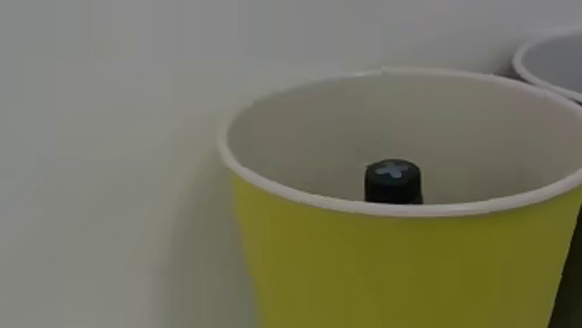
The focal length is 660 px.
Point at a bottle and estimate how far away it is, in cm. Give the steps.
Location: (382, 180)
Edges: (365, 181), (420, 181)
Apparent span = 420 − 365 = 55 px
Real span ≈ 3.3 cm
Depth = focal length × real span ÷ apparent span = 660 × 3.3 ÷ 55 = 39.6 cm
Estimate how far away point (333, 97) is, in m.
0.464
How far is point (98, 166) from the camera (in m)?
0.429
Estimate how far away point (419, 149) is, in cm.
47.7
